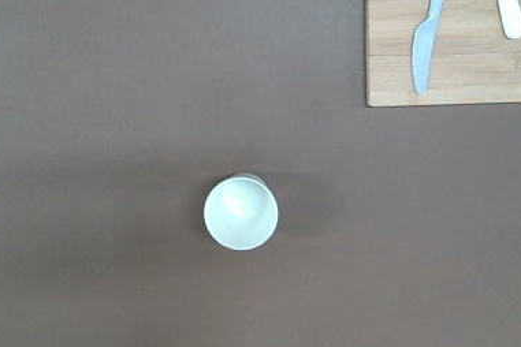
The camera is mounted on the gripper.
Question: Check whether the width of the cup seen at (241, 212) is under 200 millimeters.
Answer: yep

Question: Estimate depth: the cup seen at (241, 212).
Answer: 58.9 centimeters

